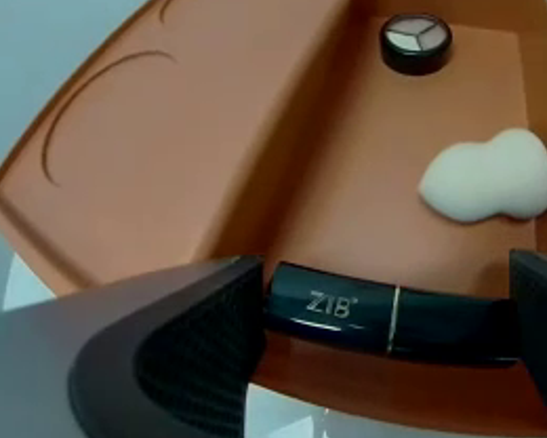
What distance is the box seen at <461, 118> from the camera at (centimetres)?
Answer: Roughly 15.1 cm.
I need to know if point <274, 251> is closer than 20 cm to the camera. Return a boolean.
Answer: True
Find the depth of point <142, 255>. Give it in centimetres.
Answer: Maybe 11.7 cm.
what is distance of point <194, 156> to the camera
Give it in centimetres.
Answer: About 12.7 cm from the camera.
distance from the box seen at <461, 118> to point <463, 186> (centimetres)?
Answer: Close to 5.6 cm.
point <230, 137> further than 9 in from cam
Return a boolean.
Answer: False
